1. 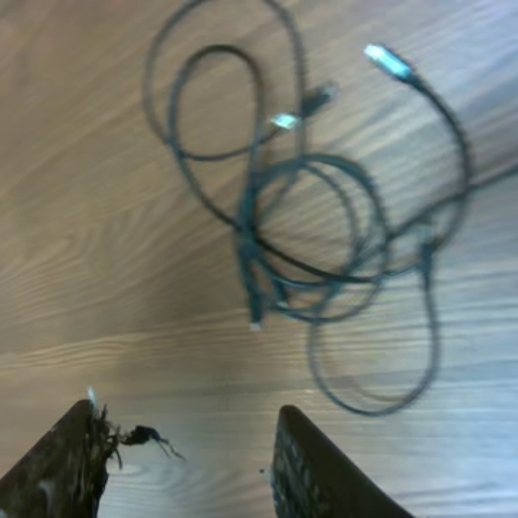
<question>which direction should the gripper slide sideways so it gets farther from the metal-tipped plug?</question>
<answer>left</answer>
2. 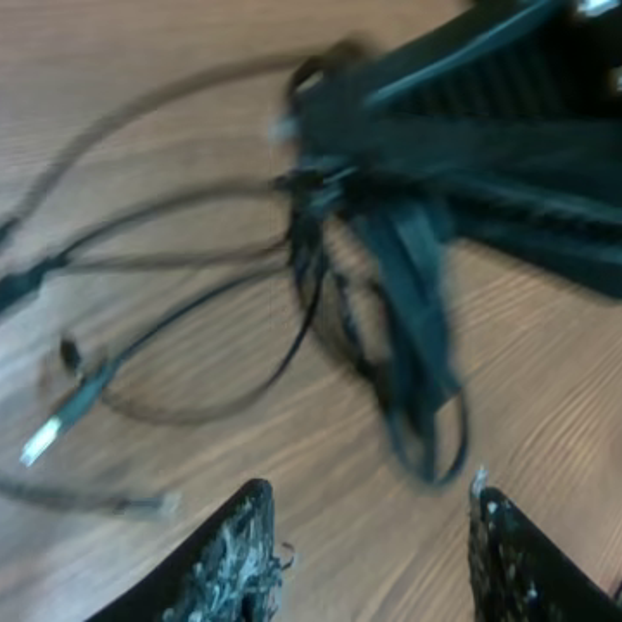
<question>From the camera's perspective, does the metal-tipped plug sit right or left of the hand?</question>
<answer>left</answer>
